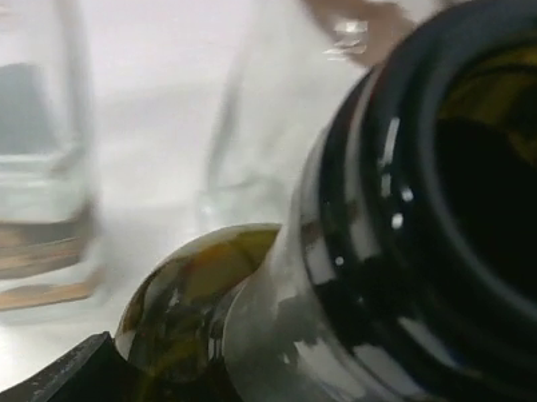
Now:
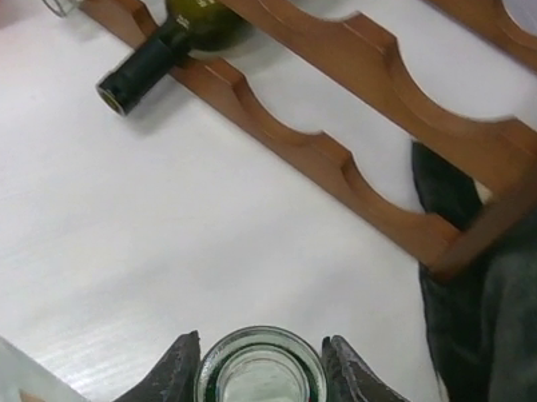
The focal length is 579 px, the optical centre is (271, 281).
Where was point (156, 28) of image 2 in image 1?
out of view
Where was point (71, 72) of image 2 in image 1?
out of view
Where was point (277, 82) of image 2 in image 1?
out of view
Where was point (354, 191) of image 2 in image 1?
hidden
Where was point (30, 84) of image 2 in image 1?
out of view
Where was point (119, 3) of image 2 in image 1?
out of view
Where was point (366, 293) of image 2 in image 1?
hidden
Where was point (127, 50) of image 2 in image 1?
out of view
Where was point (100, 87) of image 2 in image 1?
out of view
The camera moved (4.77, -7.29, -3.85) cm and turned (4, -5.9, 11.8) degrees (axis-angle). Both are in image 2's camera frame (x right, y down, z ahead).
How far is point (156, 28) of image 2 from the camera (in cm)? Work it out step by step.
In image 1: out of view, so can't triangulate
Depth by eye ≈ 41.3 cm
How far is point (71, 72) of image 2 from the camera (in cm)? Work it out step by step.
In image 1: out of view, so can't triangulate
Depth by eye ≈ 44.9 cm
